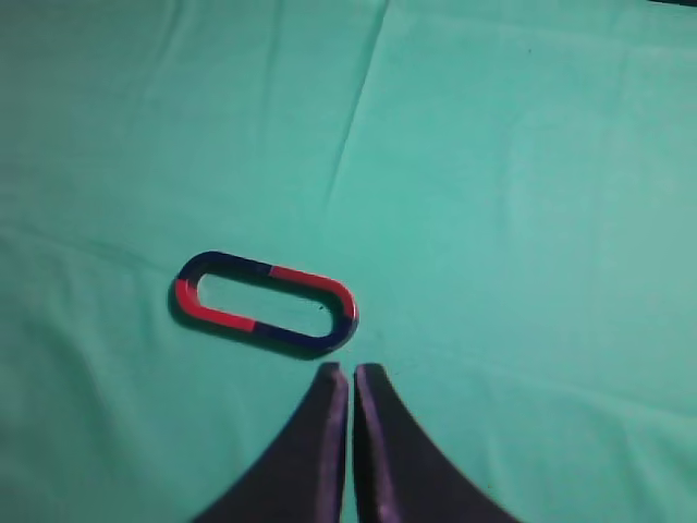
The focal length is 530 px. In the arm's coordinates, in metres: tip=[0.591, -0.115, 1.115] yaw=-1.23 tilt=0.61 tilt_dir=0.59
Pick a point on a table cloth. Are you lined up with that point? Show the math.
Table cloth: at (364, 98)
Where the gripper would land if it went straight down: (406, 334)
Offset right in the image ≈ -0.036 m
Offset up in the image ≈ 0.225 m
Image right, in the arm's axes = (cos(yaw), sin(yaw)) = (cos(-1.23), sin(-1.23)) = (0.334, -0.942)
Image up, in the arm's axes = (-sin(yaw), cos(yaw)) = (0.942, 0.334)
Move = offset right × image right + offset up × image up = -0.036 × (0.334, -0.942) + 0.225 × (0.942, 0.334) = (0.200, 0.109) m
Goal = tip + move = (0.591, -0.115) + (0.200, 0.109) = (0.791, -0.006) m
Length of the move = √(0.200² + 0.109²) = 0.228 m
Lined up (within 0.02 m)? 0.228 ≥ 0.02, so no
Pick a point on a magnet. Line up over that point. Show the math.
Magnet: at (291, 337)
Where the gripper would land if it went straight down: (406, 334)
Offset right in the image ≈ -0.094 m
Offset up in the image ≈ -0.002 m
Image right, in the arm's axes = (cos(yaw), sin(yaw)) = (cos(-1.23), sin(-1.23)) = (0.334, -0.942)
Image up, in the arm's axes = (-sin(yaw), cos(yaw)) = (0.942, 0.334)
Move = offset right × image right + offset up × image up = -0.094 × (0.334, -0.942) + (-0.002) × (0.942, 0.334) = (-0.033, 0.088) m
Goal = tip + move = (0.591, -0.115) + (-0.033, 0.088) = (0.558, -0.027) m
Length of the move = √((-0.033)² + 0.088²) = 0.094 m
Already lined up (within 0.02 m)? 0.094 ≥ 0.02, so no
